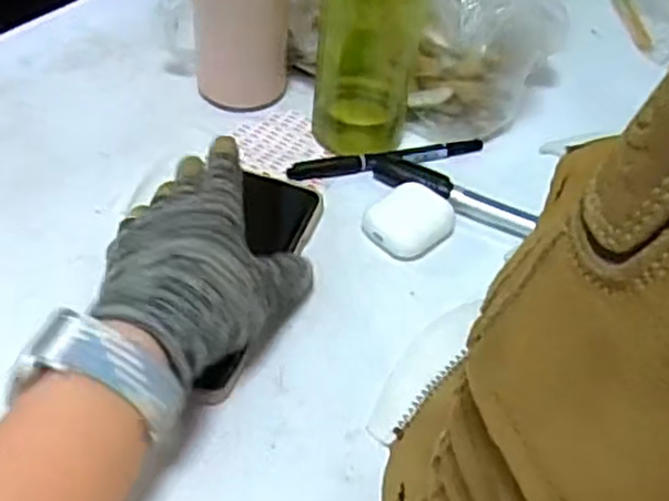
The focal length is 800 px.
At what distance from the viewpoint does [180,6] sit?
0.564 metres

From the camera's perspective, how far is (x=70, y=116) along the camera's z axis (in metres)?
0.564

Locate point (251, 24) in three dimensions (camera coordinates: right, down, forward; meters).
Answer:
(-0.056, -0.153, 0.545)

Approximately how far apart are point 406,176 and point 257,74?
0.433ft

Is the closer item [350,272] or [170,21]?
[350,272]

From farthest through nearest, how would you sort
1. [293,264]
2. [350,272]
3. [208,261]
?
1. [350,272]
2. [293,264]
3. [208,261]

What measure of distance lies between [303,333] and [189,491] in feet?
0.356

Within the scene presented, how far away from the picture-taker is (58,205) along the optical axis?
0.502 metres

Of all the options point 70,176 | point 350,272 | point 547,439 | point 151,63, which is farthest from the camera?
point 151,63

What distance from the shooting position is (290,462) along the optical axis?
0.388 meters

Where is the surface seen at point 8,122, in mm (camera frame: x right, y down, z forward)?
(-223, -87, 553)

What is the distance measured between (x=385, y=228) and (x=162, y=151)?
167 millimetres

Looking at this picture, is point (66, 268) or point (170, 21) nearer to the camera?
point (66, 268)

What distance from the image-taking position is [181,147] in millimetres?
549

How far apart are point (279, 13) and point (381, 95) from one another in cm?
9.2

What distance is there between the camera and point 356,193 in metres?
0.523

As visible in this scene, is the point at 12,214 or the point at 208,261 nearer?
the point at 208,261

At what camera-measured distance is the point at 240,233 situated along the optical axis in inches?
16.05

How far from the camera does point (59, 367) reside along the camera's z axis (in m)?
0.318

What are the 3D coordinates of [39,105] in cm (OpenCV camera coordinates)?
(-20.8, -10.2, 57.0)

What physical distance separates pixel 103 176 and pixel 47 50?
0.512 feet

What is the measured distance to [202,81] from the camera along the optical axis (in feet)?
1.908

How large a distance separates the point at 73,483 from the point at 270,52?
0.350 metres
